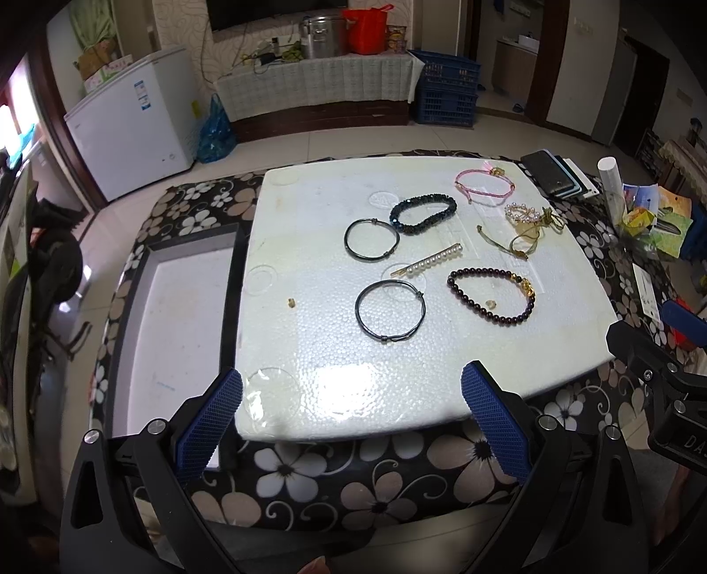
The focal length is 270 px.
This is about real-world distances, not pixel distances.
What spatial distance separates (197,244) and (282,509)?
13.62 inches

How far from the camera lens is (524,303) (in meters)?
0.184

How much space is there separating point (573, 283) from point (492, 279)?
9.5 centimetres

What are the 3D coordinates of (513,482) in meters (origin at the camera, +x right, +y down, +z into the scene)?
(0.156, 0.186, 0.182)

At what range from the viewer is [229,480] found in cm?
19.8

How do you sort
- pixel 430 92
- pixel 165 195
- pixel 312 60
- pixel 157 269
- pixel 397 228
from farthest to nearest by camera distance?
pixel 430 92, pixel 312 60, pixel 165 195, pixel 157 269, pixel 397 228

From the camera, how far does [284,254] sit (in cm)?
21.8

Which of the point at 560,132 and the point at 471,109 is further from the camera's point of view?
the point at 560,132

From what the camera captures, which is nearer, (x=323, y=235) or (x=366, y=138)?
(x=323, y=235)

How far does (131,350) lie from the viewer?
25.9 centimetres

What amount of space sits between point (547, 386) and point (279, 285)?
0.705 feet

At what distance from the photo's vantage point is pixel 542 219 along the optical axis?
226mm

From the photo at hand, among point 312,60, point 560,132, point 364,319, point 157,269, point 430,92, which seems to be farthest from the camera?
point 560,132

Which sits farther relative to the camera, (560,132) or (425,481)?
(560,132)

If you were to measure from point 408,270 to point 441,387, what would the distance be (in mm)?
89

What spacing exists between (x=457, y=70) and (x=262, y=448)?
1.938 metres

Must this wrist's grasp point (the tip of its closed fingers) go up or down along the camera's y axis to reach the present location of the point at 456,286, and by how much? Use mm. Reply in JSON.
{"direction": "up", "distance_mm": 39}

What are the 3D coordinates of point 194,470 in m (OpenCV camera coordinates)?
(-0.050, 0.056, 0.060)

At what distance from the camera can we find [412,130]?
145.1 centimetres

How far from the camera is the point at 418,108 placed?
1.418 meters

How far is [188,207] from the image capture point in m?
0.423

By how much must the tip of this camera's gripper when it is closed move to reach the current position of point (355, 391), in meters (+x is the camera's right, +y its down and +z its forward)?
(0.002, 0.026, 0.028)

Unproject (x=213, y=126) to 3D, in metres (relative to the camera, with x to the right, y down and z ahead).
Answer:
(-0.909, -1.079, 1.351)

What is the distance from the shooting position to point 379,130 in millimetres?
1437

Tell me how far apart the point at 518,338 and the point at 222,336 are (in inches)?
10.21

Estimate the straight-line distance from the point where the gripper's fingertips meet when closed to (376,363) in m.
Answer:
0.041

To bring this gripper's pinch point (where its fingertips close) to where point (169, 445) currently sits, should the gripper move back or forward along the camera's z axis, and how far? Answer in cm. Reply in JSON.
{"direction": "back", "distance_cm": 7.2}
